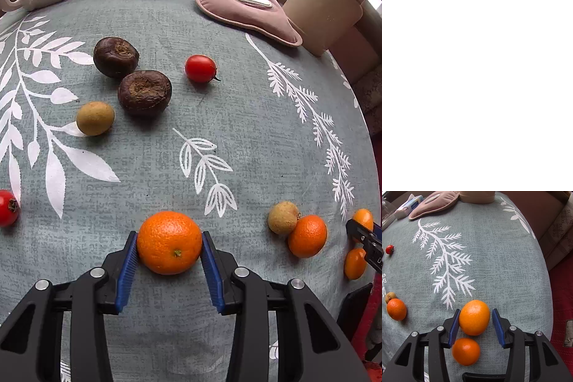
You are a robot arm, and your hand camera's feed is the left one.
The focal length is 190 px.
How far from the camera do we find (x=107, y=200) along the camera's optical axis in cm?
12.4

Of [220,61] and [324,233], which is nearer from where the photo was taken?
[324,233]

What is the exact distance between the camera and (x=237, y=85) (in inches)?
6.50

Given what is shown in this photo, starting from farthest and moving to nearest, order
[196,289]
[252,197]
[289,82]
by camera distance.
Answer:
[289,82] > [252,197] > [196,289]

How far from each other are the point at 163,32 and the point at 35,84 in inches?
5.70

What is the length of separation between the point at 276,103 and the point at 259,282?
0.179 meters

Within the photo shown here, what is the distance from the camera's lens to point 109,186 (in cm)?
12.5

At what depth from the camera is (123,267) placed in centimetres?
7.8

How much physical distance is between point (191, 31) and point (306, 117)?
167 mm

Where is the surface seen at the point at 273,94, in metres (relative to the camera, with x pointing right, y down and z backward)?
(0.093, -0.103, -0.175)

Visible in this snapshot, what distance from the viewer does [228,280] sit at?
2.95 inches

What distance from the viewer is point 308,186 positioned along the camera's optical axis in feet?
0.559

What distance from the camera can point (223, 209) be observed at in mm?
144

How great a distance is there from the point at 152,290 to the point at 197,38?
0.813 feet

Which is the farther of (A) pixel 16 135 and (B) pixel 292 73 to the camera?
(B) pixel 292 73

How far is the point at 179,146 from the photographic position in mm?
142

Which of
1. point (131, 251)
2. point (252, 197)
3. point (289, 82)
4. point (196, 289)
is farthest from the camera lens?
point (289, 82)

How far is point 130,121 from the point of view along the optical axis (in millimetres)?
135

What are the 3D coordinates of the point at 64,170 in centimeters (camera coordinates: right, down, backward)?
(-9.3, -1.5, -11.7)

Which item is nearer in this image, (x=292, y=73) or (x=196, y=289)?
(x=196, y=289)

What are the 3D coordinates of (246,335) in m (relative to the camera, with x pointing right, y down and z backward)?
(0.019, 0.045, -0.045)

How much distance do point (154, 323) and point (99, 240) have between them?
0.076m
